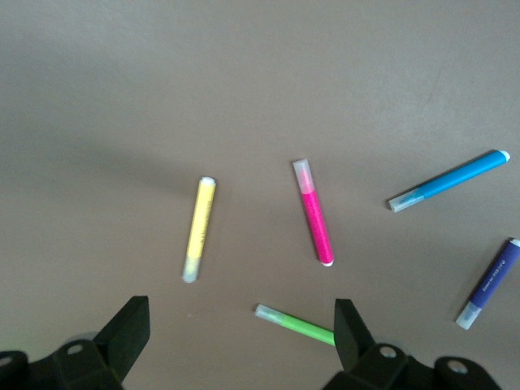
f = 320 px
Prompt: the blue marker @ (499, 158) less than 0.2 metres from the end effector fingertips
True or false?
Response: false

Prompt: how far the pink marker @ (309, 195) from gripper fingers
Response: 0.206 metres, roughly.

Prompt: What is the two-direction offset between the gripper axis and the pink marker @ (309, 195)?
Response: You'd move 0.063 metres to the right and 0.049 metres up.

